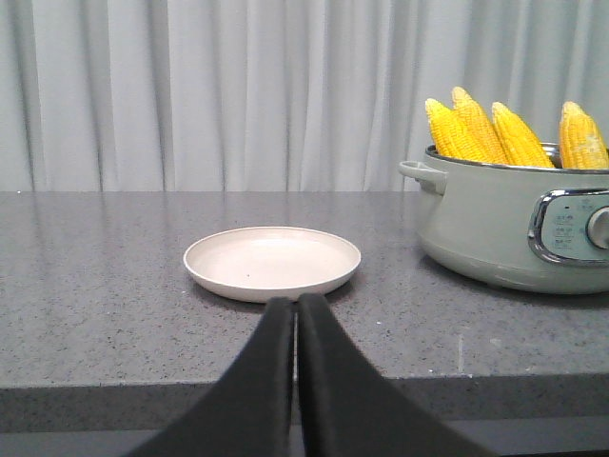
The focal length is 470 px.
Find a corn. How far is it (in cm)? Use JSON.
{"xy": [519, 140], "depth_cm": 60.7}
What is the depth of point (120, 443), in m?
0.359
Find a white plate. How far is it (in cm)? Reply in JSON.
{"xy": [250, 264], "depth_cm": 54.9}
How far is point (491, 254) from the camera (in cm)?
47.6
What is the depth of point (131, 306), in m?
0.463
